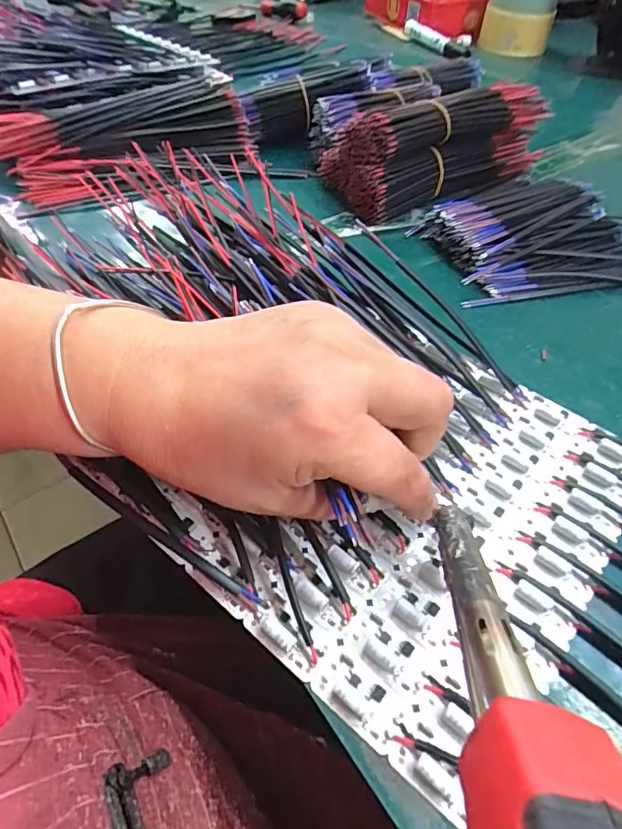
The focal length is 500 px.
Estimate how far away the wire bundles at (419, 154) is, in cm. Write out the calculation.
Edge pixels: (322, 182), (548, 104)
Actual span ~ 20.8 cm
Apparent span = sqrt((548 - 322)**2 + (182 - 104)**2) = 239 px
Depth = focal length * actual span / apparent span = 500 * 20.8 / 239 = 43.5 cm
